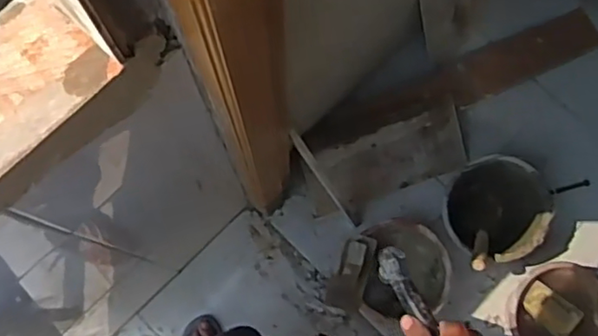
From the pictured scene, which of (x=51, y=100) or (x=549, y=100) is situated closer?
(x=51, y=100)

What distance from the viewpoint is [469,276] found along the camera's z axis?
1.452 meters

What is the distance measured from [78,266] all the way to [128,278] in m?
0.125

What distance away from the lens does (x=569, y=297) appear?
4.409 ft

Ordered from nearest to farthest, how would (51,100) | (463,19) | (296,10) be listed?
(51,100), (296,10), (463,19)

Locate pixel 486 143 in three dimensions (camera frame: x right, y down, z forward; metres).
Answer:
(0.496, -0.064, 1.625)

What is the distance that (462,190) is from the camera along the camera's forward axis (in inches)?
56.67

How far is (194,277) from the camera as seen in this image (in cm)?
156.7

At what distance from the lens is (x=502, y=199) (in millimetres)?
1433

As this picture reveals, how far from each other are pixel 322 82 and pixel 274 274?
1.618 feet

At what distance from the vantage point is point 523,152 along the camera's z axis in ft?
5.273

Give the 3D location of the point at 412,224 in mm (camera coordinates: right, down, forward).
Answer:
(263, 131, 1421)

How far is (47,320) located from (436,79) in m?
1.125

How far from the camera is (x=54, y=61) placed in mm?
605

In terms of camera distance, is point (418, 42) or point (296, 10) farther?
point (418, 42)

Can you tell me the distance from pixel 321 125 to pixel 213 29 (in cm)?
100.2

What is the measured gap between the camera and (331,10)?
1.401 metres

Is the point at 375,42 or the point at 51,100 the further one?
the point at 375,42

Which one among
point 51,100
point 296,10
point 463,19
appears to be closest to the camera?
point 51,100

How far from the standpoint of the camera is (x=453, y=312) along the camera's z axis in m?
1.448

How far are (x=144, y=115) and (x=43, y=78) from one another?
923 mm

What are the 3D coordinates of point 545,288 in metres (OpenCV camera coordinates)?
(0.546, 0.267, 1.357)

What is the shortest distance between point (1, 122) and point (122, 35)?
0.474ft
